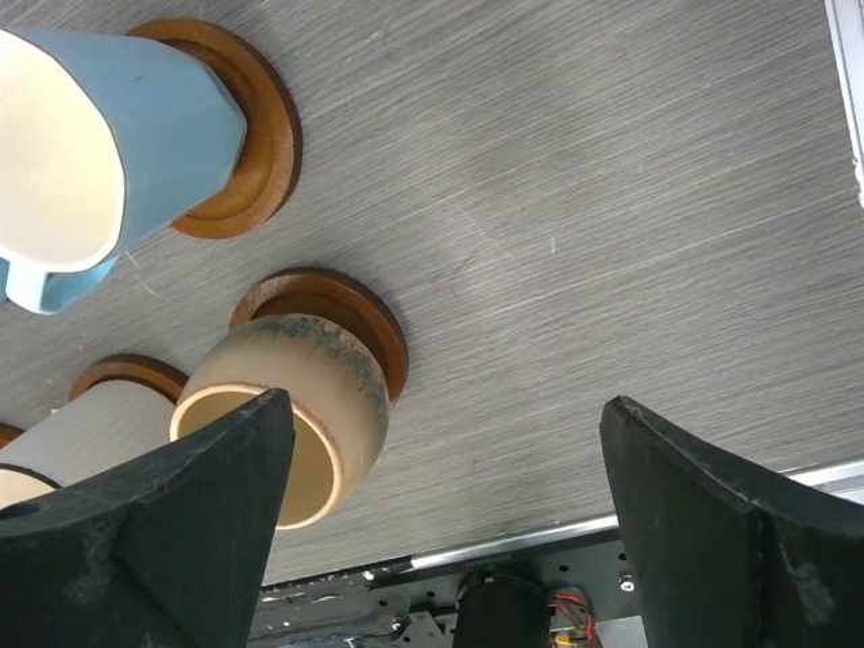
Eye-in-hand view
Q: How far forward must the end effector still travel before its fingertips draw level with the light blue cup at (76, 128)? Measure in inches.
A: 3.8 inches more.
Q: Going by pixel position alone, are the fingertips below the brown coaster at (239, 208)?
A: Yes.
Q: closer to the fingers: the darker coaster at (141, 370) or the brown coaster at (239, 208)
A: The brown coaster sits closer.
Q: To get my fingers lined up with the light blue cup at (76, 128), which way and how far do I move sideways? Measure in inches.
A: Should be 5.0 inches to the left.
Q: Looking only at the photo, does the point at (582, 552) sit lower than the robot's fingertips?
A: Yes.
